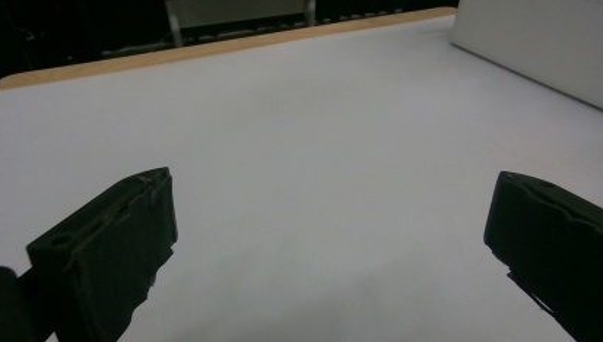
* **the surface at (2,208) distance to camera:** 21.1 centimetres
* **measured depth of the surface at (393,202):** 22.4 centimetres
* **estimated depth of the surface at (539,114):** 31.7 centimetres
